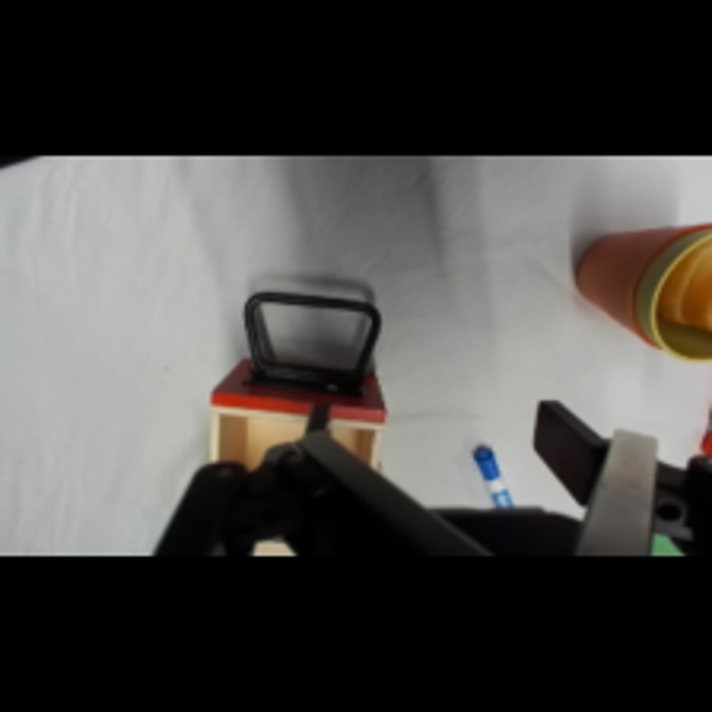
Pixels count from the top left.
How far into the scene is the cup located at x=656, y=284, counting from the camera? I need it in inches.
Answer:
8.9 inches
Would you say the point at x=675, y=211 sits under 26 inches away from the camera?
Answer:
Yep
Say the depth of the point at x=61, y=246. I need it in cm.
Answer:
30.2 centimeters
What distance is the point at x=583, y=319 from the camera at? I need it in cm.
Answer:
33.5 centimeters
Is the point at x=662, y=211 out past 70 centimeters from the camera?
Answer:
Nope
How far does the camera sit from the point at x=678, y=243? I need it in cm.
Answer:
22.3 centimeters
